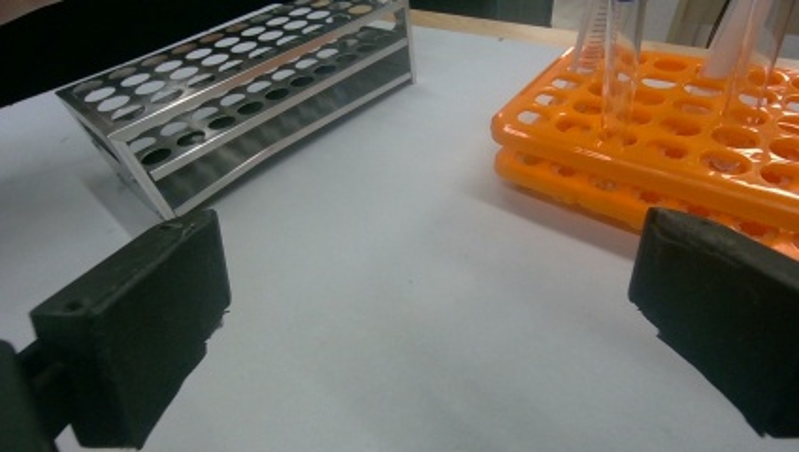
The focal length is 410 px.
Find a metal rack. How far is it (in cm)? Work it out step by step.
Location: (259, 93)
Endpoints: (105, 158), (410, 36)
Size in the image = sqrt((410 - 105)^2 + (158 - 36)^2) = 328 px
Physical size: about 24.6 cm
Depth = focal length * physical size / size in the image = 410 * 24.6 / 328 = 30.8 cm
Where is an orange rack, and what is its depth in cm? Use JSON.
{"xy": [703, 161], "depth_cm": 18.5}
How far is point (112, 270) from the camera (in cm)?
6.4
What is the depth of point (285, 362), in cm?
19.0
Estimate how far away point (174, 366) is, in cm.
7.0
